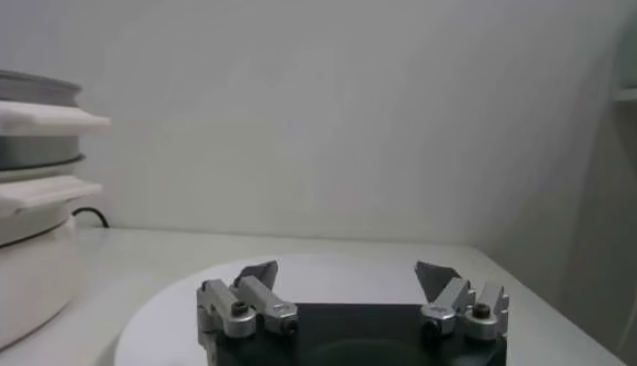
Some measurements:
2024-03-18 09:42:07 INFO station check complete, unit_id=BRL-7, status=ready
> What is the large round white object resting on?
A white countertop
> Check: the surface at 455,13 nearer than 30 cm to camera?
No
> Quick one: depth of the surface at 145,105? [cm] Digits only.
61.4
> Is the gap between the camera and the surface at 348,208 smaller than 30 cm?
No
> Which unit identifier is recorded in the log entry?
BRL-7
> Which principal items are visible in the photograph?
Metal gripper fingers, a white round disc, a stacked white-and-grey appliance, a black cord
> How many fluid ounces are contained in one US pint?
One US pint contains 16 US fluid ounces.
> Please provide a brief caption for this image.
Robot gripper facing a plain white workspace
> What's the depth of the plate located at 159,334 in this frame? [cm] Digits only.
30.1
